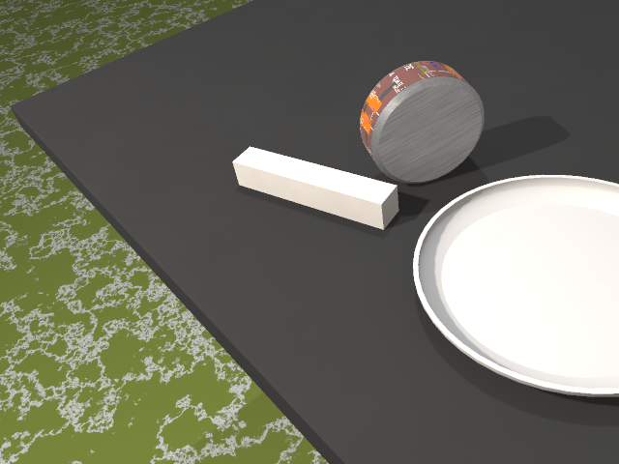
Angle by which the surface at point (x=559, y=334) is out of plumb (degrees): 90°
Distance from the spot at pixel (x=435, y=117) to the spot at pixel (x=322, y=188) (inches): 3.6 inches
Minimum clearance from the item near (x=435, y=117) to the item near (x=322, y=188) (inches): 0.4 inches
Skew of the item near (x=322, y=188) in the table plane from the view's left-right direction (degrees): 34°
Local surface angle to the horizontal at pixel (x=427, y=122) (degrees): 90°
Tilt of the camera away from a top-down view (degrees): 49°
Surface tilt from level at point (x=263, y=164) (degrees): 1°
